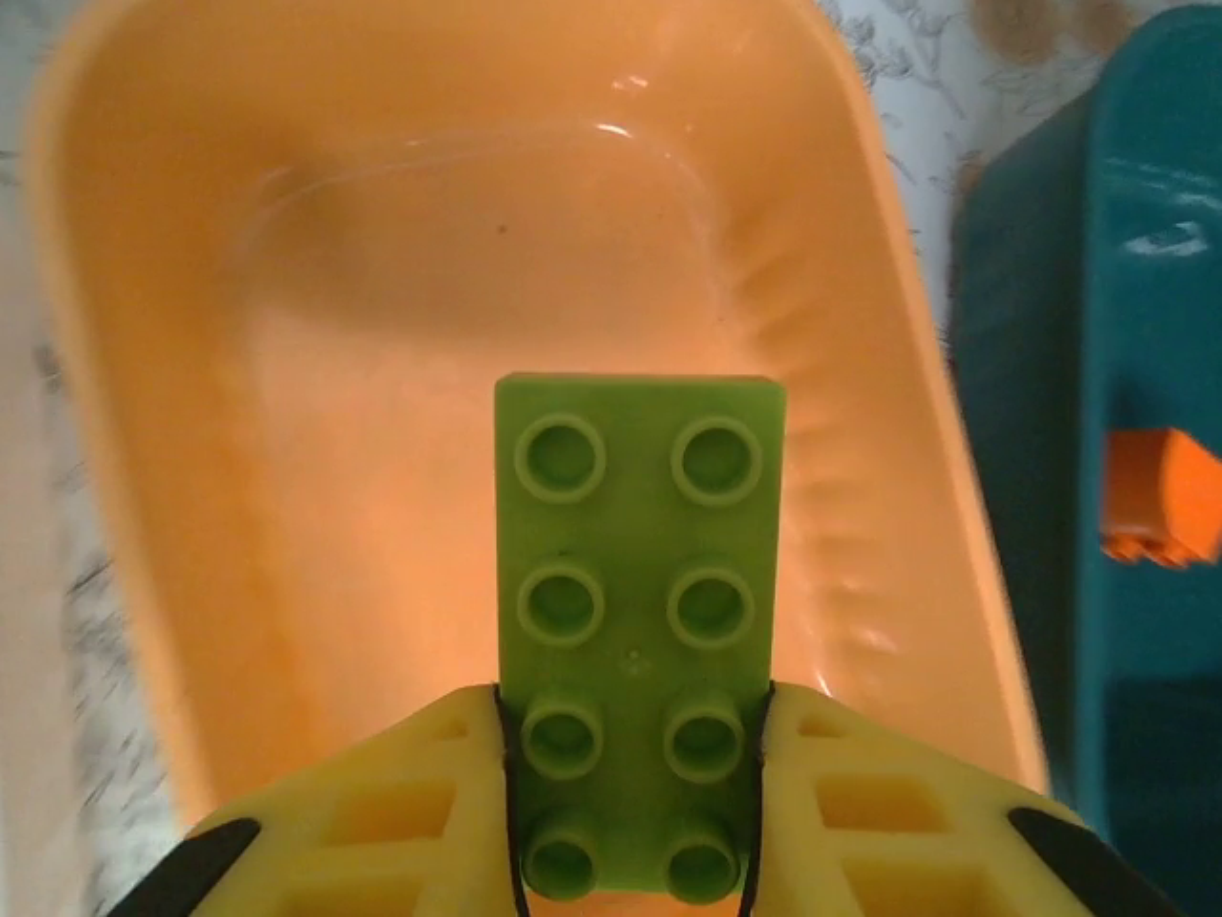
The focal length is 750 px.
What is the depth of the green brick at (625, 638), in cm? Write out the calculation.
Real span ≈ 3.0 cm
Edge pixels: (499, 637), (770, 641)
Span in the image = √((770 - 499)² + (641 - 637)²) = 271 px
Depth = focal length · real span / span in the image = 750 · 3.0 / 271 = 8.3 cm
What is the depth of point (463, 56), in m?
0.168
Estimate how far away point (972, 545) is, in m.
0.165
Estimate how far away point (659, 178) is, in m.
0.214
